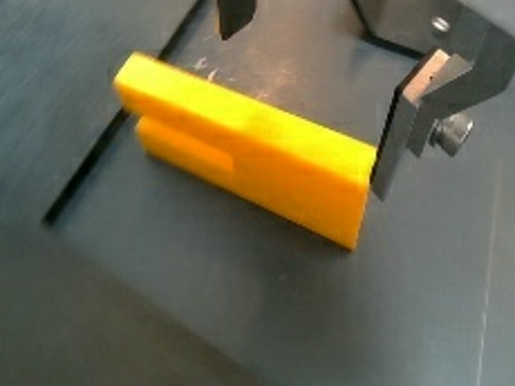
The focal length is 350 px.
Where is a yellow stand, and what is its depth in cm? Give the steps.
Location: (314, 176)
Opposite edges: (114, 80), (363, 198)
Apparent size = sqrt((363 - 114)^2 + (198 - 80)^2) = 276 px
Real size ≈ 14.8 cm
Distance = focal length * real size / apparent size = 350 * 14.8 / 276 = 18.8 cm
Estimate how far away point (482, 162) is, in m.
0.23
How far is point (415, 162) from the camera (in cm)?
23.0
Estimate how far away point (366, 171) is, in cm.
16.6
